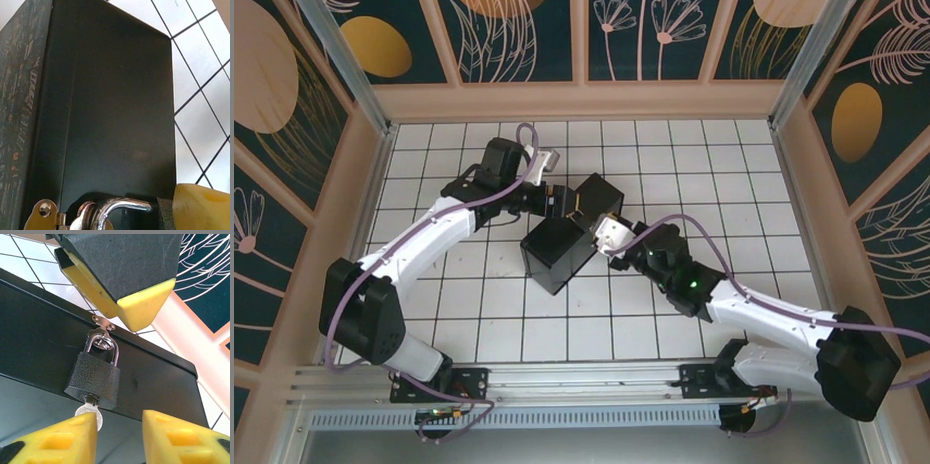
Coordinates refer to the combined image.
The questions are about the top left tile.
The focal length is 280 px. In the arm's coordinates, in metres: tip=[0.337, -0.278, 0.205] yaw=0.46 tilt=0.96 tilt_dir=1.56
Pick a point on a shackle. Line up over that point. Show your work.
Shackle: pixel (129, 216)
Where the gripper would land: (60, 197)
Error right in the image: about 0.034 m
Error up in the image: about -0.008 m
Image right, in the arm's axes = (cos(yaw), sin(yaw)) = (cos(0.46), sin(0.46)) = (0.896, 0.444)
Image up, in the arm's axes = (-sin(yaw), cos(yaw)) = (-0.444, 0.896)
Move = error right * image right + error up * image up = 0.034 * (0.896, 0.444) + (-0.008) * (-0.444, 0.896) = (0.034, 0.008) m
New position = tip + move = (0.337, -0.278) + (0.034, 0.008) = (0.371, -0.270) m
Distance to move = sqrt(0.034^2 + 0.008^2) = 0.035 m
Lined up to begin with (within 0.02 m)? 0.035 >= 0.02, so no
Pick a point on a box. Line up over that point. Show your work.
Box: pixel (109, 100)
Where the gripper would land: (60, 197)
Error right in the image: about 0.024 m
Error up in the image: about 0.043 m
Image right, in the arm's axes = (cos(yaw), sin(yaw)) = (cos(0.46), sin(0.46)) = (0.896, 0.444)
Image up, in the arm's axes = (-sin(yaw), cos(yaw)) = (-0.444, 0.896)
Move = error right * image right + error up * image up = 0.024 * (0.896, 0.444) + 0.043 * (-0.444, 0.896) = (0.002, 0.049) m
New position = tip + move = (0.337, -0.278) + (0.002, 0.049) = (0.339, -0.229) m
Distance to move = sqrt(0.002^2 + 0.049^2) = 0.049 m
Lined up to begin with (within 0.02 m)? 0.049 >= 0.02, so no
